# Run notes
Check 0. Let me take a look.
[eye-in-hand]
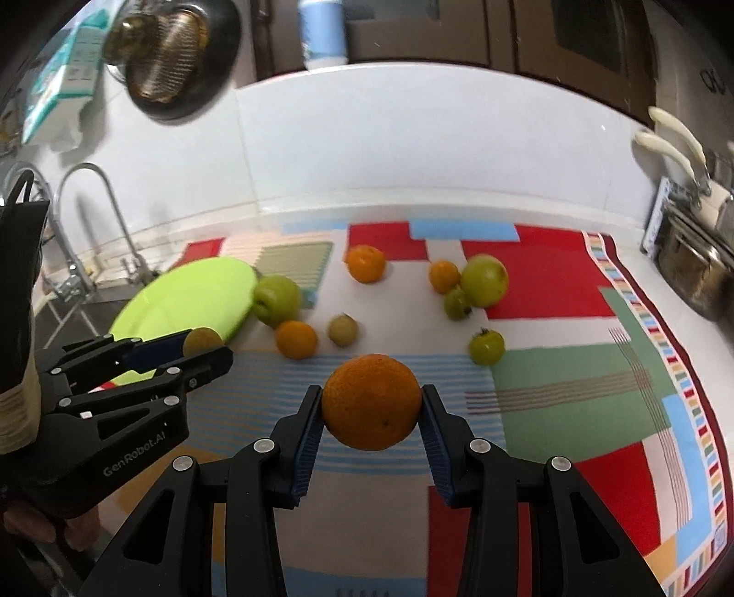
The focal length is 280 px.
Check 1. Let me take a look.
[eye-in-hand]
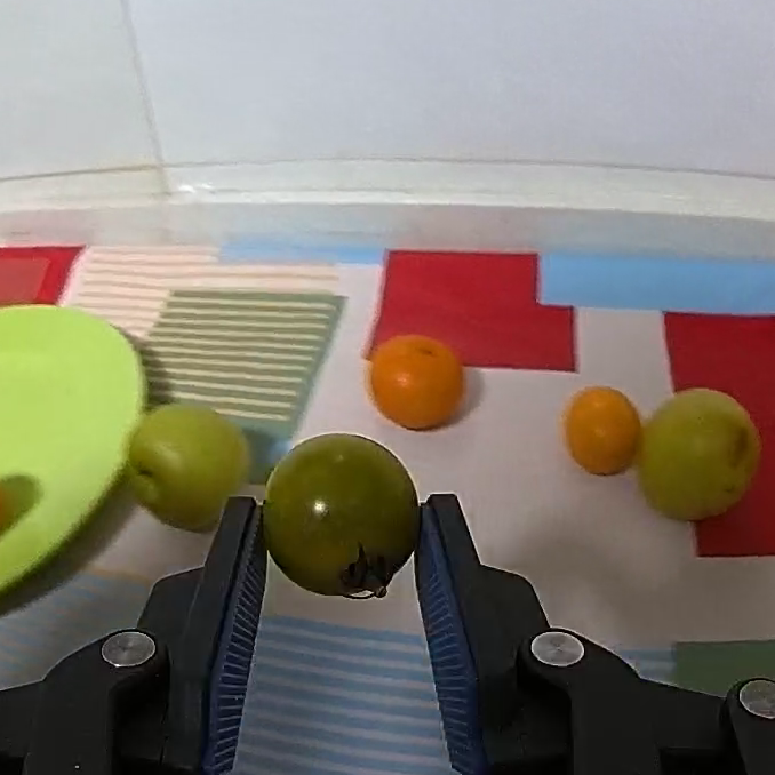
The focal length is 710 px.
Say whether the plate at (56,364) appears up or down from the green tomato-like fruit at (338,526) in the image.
Up.
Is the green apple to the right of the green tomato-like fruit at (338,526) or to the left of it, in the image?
Left.
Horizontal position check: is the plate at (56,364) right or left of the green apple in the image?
Left.
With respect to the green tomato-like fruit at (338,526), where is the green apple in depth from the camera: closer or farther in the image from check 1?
Farther.
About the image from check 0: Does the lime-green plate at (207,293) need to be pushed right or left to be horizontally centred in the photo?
Right.
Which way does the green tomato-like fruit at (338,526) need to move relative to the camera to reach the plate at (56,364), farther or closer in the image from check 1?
Farther.
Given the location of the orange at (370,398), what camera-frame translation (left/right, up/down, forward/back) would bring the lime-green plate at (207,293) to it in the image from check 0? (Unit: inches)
8.0 inches right, 2.3 inches down, 8.4 inches back.
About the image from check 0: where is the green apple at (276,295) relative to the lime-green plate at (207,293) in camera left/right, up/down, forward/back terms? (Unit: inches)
4.8 inches right, 0.4 inches down, 2.8 inches back.
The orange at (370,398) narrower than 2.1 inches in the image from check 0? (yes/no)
Yes.
